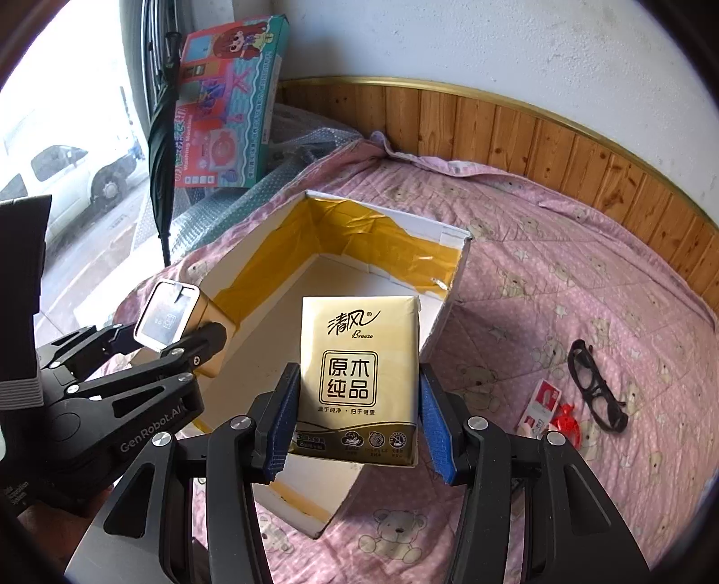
Operator: From where the camera stands, is pixel 327,333 or pixel 340,249 closer?
A: pixel 327,333
B: pixel 340,249
Robot: A
Operator: From where the camera stands, is pixel 440,436 or the tissue pack located at 360,382 closer?
A: pixel 440,436
B: the tissue pack located at 360,382
Robot: A
Operator: From where the camera stands, is pixel 397,85 or pixel 390,119 closer?
A: pixel 397,85
B: pixel 390,119
Robot: A
Operator: From where the camera stands, is pixel 545,453 or pixel 468,243 closer?
A: pixel 468,243
B: pixel 545,453
Robot: B
Operator: What's the straight distance from pixel 397,85 over to pixel 340,249?
A: 33 in
B: 19 in
Robot: B
